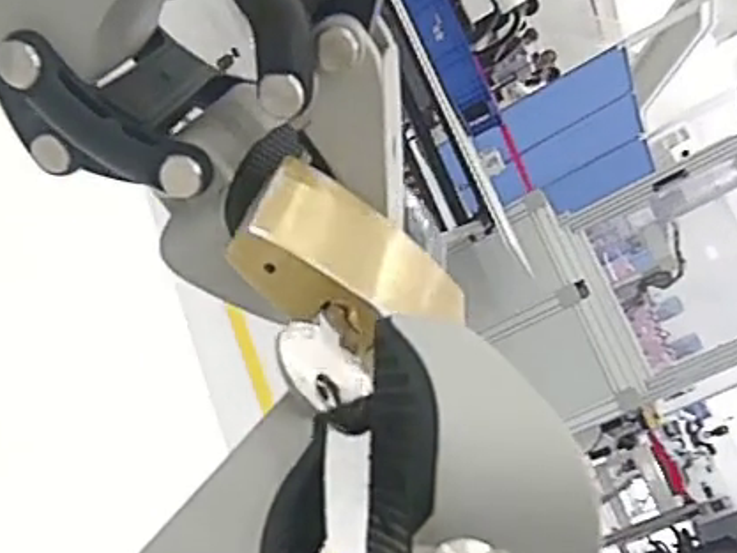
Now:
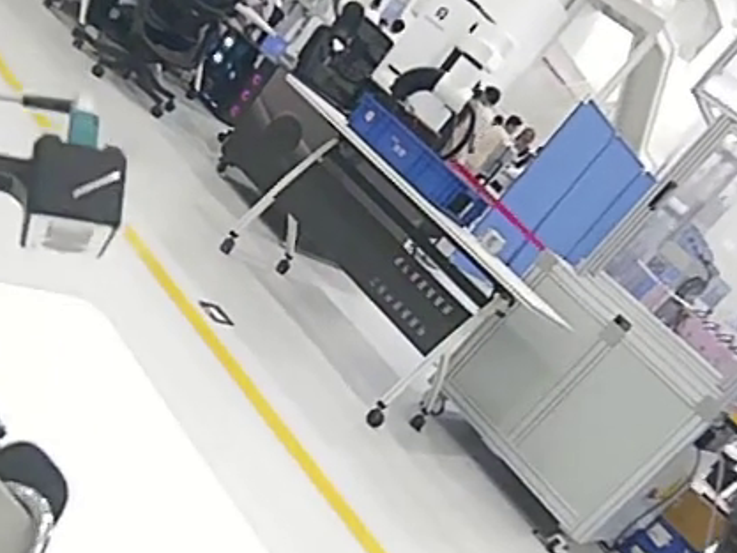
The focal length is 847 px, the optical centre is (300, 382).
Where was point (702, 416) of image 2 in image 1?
[620, 403]
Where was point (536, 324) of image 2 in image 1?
[502, 259]
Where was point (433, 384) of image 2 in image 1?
hidden
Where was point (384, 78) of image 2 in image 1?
out of view
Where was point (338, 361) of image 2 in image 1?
hidden
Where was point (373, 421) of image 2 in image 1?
hidden
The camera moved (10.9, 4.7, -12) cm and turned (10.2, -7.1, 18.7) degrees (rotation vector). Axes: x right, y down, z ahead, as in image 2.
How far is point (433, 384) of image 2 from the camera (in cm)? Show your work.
Same point in image 1: hidden, so can't triangulate
Depth by eye ≈ 356.9 cm
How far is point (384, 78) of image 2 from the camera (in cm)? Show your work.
Same point in image 1: out of view, so can't triangulate
Depth by eye ≈ 443.7 cm
